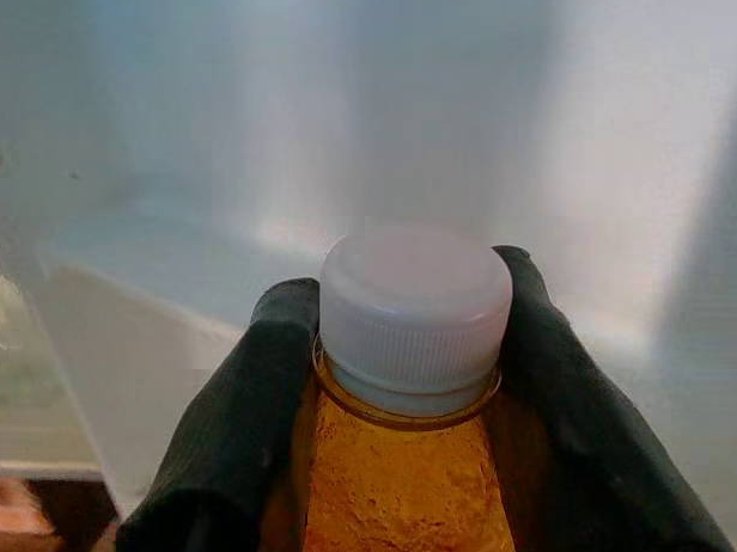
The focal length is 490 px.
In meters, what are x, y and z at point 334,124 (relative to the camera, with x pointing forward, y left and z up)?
(0.197, 0.014, 0.062)

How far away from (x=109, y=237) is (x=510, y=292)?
223 millimetres

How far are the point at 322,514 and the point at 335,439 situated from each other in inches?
0.70

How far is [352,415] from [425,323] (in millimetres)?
20

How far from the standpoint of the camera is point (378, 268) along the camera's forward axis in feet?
0.23

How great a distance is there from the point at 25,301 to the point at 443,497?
0.26 meters

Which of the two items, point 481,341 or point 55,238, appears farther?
point 55,238

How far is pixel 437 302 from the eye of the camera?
0.06 meters

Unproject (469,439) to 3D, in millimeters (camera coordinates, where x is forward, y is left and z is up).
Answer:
(74, -15, -25)

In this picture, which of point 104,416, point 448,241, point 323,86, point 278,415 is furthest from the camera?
point 104,416

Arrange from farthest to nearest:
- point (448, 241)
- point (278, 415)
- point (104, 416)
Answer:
point (104, 416) > point (448, 241) > point (278, 415)

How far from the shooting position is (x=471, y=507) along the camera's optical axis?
8.0 cm

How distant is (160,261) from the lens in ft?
0.73

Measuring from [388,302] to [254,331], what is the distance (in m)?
0.02

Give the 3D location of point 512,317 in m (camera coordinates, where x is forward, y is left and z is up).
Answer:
(0.075, -0.022, -0.006)

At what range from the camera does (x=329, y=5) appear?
17.3cm

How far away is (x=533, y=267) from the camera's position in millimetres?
90

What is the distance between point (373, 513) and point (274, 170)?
0.17 metres

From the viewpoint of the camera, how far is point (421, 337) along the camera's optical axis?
2.49 inches

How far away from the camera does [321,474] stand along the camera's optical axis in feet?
0.26

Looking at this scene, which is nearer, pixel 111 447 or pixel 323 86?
pixel 323 86

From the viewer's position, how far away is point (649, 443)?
61mm

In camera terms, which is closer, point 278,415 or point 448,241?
point 278,415
